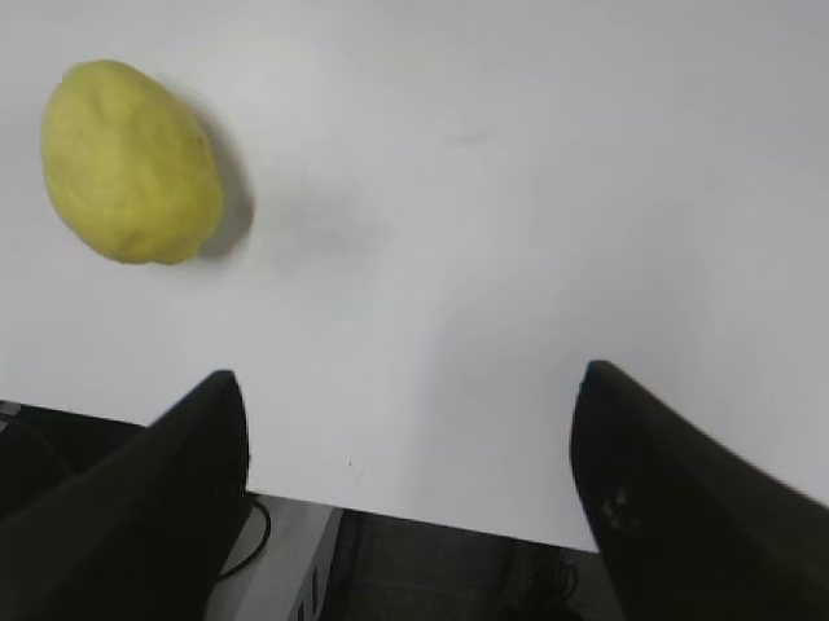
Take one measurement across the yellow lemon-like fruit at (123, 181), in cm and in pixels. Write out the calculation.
Real size ≈ 6.1 cm
Edge pixels: (83, 239), (180, 99)
Size in pixels = √((180 − 83)² + (239 − 99)²) = 170 px
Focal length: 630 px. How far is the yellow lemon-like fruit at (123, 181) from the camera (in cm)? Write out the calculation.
Depth = focal length × real size / size in pixels = 630 × 6.1 / 170 = 22.6 cm
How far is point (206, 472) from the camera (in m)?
0.100
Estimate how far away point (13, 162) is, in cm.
26.6
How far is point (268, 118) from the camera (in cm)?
26.3
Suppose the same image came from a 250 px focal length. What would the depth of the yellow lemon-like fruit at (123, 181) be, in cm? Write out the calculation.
Depth = focal length × real size / size in pixels = 250 × 6.1 / 170 = 9.0 cm
